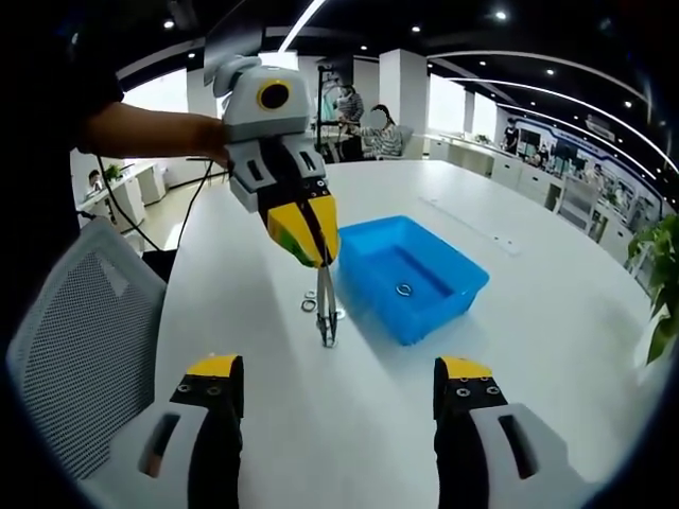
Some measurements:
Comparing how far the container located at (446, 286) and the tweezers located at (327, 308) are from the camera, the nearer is the tweezers.
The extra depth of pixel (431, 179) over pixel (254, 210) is 0.56 m.
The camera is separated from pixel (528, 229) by 0.44 m.
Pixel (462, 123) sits 4.15 m from the camera.
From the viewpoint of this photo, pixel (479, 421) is 0.07 m away.
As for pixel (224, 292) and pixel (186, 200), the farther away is pixel (186, 200).
